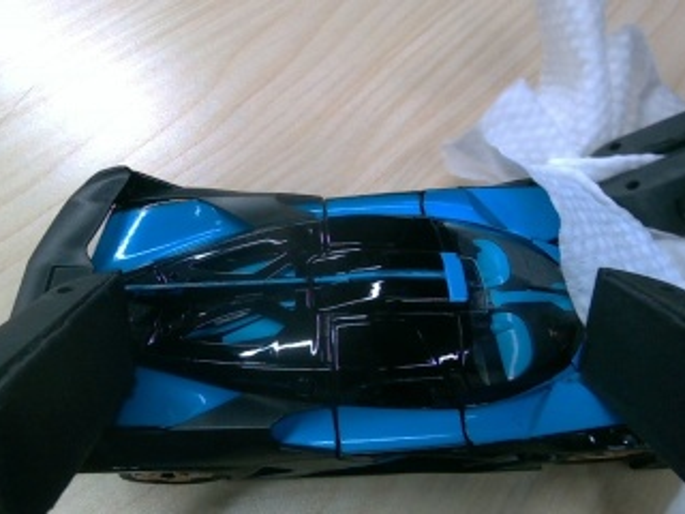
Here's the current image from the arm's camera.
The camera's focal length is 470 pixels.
Question: Which is the more faraway one, the spot at pixel x=512, y=28 or the spot at pixel x=120, y=373? Return JSON.
Answer: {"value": "spot at pixel x=512, y=28"}

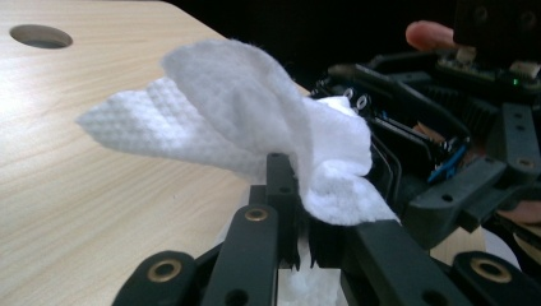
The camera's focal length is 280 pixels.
Question: Which is the more faraway one, the spot at pixel x=26, y=129 or the spot at pixel x=352, y=283? Return JSON.
Answer: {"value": "spot at pixel x=26, y=129"}

